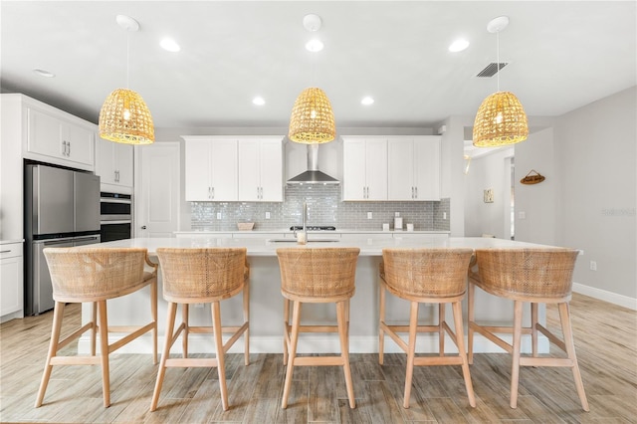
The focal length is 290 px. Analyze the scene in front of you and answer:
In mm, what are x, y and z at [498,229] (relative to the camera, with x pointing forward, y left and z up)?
(6816, -4264, -413)

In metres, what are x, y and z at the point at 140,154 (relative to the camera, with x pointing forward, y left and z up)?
(4.92, 3.04, 0.98)

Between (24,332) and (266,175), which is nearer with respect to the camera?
(24,332)

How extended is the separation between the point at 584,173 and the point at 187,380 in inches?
209

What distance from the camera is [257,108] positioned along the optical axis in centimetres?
407

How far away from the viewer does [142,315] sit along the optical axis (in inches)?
92.3

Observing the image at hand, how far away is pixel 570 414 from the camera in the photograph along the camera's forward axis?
65.1 inches

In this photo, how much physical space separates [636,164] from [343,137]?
12.0ft

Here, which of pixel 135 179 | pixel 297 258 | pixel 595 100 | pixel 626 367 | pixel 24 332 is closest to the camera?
pixel 297 258

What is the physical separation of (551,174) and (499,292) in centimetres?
377

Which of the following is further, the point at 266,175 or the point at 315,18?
the point at 266,175

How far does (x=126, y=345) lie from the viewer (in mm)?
2326

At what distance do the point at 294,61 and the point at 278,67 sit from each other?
21 cm

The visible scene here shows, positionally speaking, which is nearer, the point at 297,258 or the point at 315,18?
the point at 297,258

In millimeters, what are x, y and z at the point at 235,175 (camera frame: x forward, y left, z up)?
(4625, 1338, 585)

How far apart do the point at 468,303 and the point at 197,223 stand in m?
4.33

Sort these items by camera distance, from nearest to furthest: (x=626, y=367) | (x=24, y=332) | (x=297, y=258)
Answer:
(x=297, y=258) < (x=626, y=367) < (x=24, y=332)

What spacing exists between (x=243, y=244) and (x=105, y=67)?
2.39 m

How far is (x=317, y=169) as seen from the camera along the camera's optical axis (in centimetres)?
475

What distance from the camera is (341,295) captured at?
169 centimetres

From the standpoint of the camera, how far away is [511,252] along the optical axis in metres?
1.72

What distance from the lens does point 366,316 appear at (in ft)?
7.66

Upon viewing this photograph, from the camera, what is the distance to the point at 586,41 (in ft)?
8.03
